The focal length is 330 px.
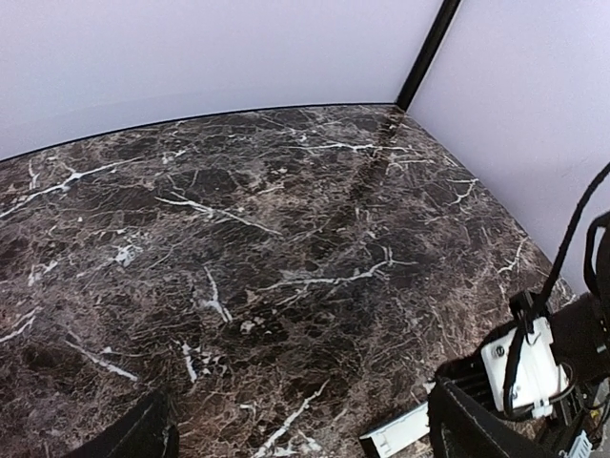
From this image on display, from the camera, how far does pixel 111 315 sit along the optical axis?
286 mm

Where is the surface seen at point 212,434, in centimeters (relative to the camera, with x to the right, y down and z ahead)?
(-7.4, 17.9, 24.3)

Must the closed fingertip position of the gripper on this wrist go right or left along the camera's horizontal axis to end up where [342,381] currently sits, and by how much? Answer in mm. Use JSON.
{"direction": "right", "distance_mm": 44}

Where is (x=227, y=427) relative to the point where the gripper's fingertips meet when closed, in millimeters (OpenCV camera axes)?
(-64, 121, 158)

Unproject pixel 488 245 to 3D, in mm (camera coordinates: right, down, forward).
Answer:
(341, 27, 514)

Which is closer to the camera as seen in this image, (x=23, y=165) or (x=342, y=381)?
(x=342, y=381)

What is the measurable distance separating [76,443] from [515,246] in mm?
723

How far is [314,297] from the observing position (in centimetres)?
36.4

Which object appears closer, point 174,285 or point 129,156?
point 174,285

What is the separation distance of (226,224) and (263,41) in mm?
346

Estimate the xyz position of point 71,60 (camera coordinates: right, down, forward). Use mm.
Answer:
(-328, -246, 351)

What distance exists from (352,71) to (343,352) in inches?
23.89

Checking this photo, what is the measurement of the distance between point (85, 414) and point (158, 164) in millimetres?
337

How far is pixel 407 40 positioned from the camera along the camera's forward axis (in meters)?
0.684

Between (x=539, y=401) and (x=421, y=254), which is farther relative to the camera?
(x=421, y=254)

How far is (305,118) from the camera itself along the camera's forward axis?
616mm

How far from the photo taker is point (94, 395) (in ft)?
0.759

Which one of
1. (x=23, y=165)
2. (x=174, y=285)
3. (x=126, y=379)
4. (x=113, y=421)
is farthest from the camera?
(x=23, y=165)

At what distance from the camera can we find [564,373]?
144 mm

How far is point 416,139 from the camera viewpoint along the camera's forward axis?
0.691 metres

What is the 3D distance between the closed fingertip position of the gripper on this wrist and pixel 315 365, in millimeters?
234

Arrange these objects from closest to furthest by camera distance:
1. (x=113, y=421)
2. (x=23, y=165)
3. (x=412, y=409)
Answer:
(x=113, y=421) < (x=412, y=409) < (x=23, y=165)

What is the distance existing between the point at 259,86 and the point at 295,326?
1.508 ft

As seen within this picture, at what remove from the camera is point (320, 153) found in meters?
0.550

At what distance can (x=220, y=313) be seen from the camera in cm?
32.3

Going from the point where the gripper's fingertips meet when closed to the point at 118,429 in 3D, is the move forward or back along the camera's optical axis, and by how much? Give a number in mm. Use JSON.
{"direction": "back", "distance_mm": 30}

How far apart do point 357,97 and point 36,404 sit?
0.834 meters
